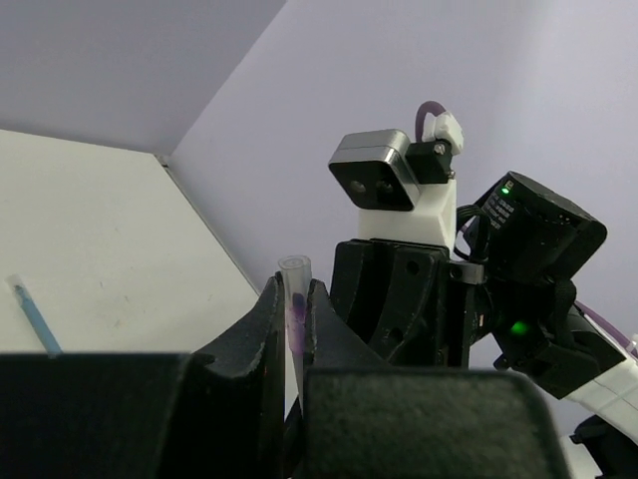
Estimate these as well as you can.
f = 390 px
- the blue pen near (x=32, y=317) z-depth: 42.0 centimetres
- foreground pick, the pale grey pen cap near (x=294, y=272) vs the point at (x=625, y=131): The pale grey pen cap near (x=294, y=272)
- range to the point at (x=280, y=280): 13.9 centimetres
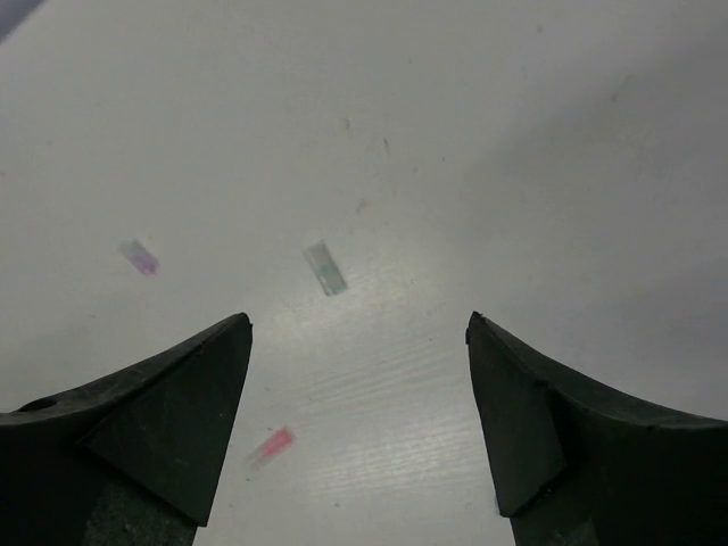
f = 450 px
- the reddish cap near (x=271, y=447) z-depth: 35.7 centimetres
- foreground pick, the point at (x=397, y=402) vs the point at (x=675, y=421): The point at (x=675, y=421)
- range to the point at (x=205, y=61): 38.8 centimetres
